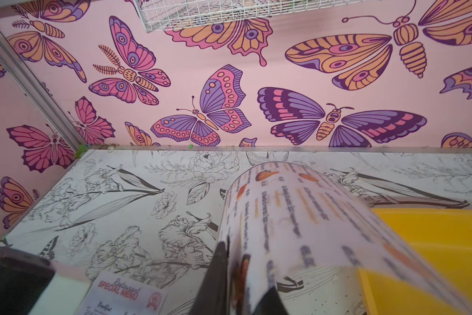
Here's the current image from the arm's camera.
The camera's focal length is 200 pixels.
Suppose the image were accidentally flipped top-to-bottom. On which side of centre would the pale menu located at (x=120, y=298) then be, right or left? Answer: Left.
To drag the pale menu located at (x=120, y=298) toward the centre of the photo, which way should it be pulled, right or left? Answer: Right.
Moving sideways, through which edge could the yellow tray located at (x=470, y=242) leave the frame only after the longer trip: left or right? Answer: Left.
